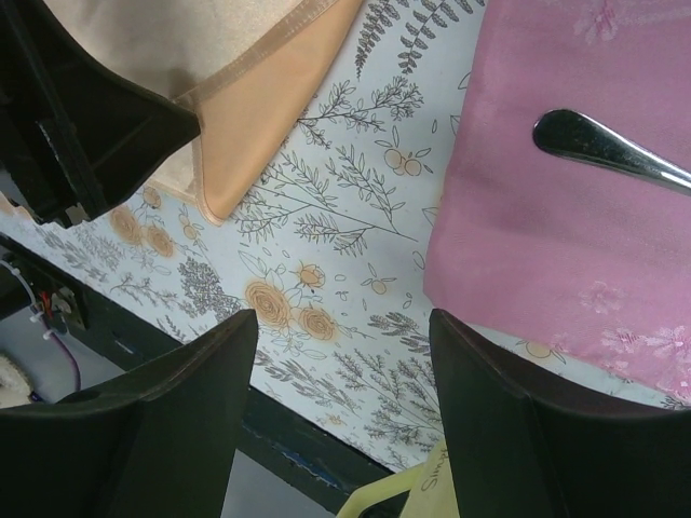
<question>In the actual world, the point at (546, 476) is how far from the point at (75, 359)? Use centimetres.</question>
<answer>67.6 cm</answer>
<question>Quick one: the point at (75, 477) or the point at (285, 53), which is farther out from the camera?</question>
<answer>The point at (285, 53)</answer>
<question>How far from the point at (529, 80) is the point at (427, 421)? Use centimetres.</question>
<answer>21.6 cm</answer>
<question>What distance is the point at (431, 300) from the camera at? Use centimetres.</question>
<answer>21.0 cm</answer>
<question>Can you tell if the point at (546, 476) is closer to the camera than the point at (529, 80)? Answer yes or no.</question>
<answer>Yes</answer>
